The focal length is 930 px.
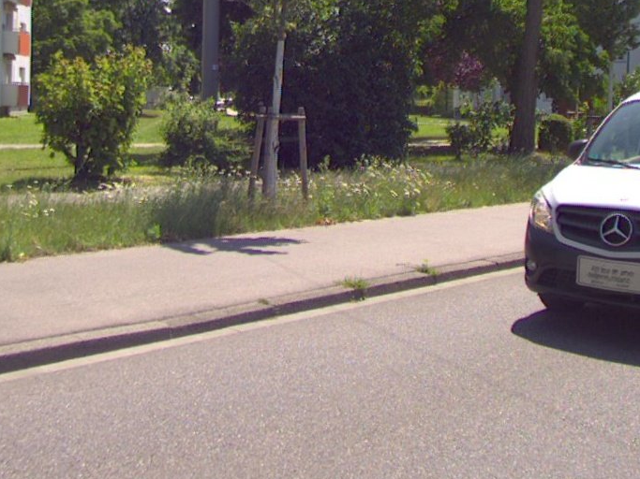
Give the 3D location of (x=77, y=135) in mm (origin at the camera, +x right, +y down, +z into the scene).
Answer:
(-3783, -1531, 14121)

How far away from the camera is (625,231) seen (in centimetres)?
657

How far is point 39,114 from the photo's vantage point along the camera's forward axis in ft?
44.3

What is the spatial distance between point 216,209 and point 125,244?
1531mm

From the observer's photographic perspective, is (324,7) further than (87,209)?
Yes

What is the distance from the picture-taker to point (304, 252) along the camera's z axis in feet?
29.4

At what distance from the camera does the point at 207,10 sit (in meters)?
22.0

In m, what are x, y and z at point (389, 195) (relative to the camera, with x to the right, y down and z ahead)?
(0.88, -0.57, 12.43)

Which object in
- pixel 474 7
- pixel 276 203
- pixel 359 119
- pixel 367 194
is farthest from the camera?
pixel 474 7

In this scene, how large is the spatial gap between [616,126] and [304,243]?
124 inches

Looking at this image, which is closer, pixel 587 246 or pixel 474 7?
pixel 587 246

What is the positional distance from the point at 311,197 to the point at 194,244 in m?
2.72

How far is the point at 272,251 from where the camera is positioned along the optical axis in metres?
8.91

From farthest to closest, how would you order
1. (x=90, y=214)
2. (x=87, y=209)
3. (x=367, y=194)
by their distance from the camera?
(x=367, y=194) > (x=87, y=209) > (x=90, y=214)

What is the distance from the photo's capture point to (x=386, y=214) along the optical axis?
12017 millimetres

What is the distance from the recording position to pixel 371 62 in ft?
60.0

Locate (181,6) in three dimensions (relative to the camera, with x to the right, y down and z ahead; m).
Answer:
(-3.72, -6.07, 24.55)

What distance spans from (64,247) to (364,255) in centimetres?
280

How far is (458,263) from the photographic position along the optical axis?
8909 mm

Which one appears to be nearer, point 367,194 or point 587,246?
point 587,246

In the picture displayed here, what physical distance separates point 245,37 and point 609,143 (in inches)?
414

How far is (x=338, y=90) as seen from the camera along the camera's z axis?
1774 cm

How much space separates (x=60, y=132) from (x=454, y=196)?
5923mm
